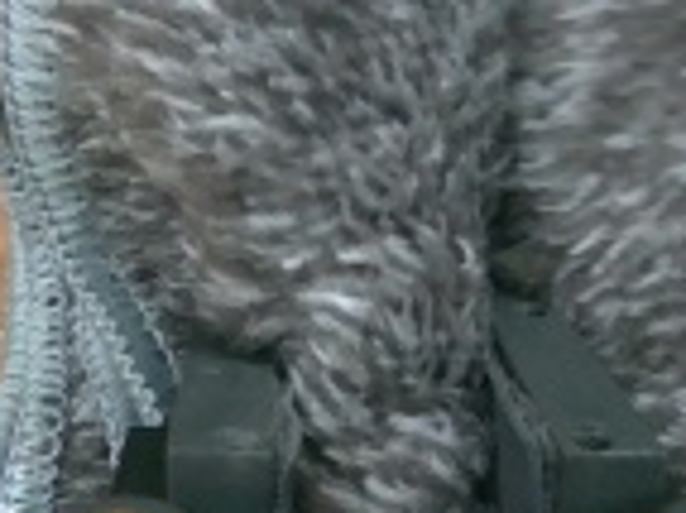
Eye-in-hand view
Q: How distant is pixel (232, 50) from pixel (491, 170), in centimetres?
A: Just about 2.6 centimetres.
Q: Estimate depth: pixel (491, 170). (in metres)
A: Maybe 0.095 metres.
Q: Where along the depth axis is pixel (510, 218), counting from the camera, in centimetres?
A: About 9.9 centimetres.
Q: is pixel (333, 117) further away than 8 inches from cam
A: Nope
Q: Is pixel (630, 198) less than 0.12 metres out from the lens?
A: Yep
